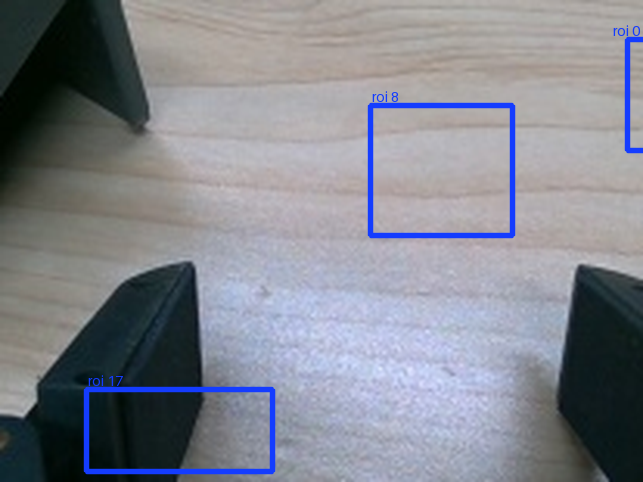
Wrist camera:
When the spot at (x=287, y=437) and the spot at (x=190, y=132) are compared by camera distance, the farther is the spot at (x=190, y=132).
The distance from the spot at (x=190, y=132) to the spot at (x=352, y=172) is 3.3 cm.
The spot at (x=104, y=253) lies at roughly 12.0 cm from the camera.
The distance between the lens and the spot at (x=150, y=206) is 12.5 cm.
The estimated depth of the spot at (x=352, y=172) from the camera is 12.9 cm.
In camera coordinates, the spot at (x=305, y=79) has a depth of 14.3 cm.
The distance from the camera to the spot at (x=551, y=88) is 14.1 cm.
